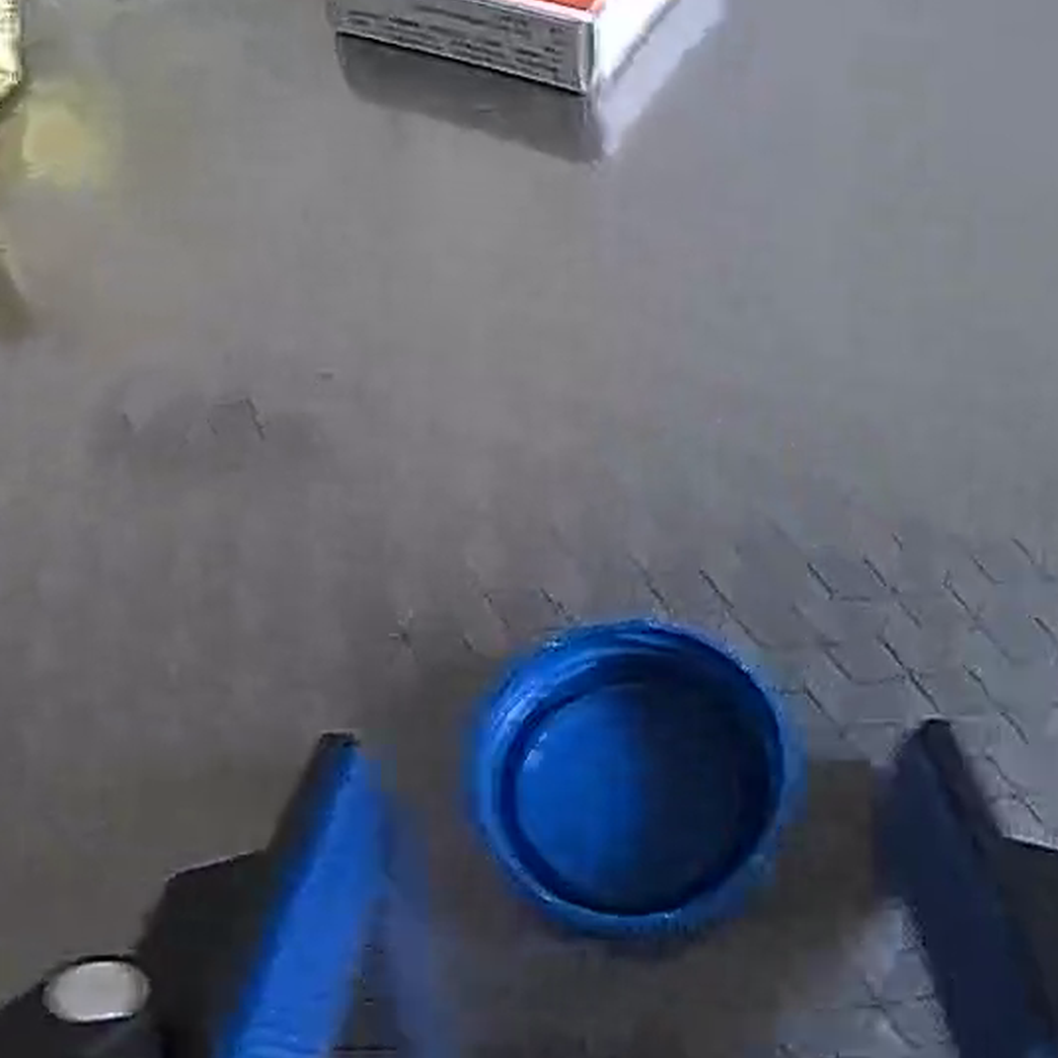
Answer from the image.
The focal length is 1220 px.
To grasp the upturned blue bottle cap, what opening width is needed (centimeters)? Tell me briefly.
I'd put it at 3.4 cm.
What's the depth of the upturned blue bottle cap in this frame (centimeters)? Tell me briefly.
Looks like 12.4 cm.
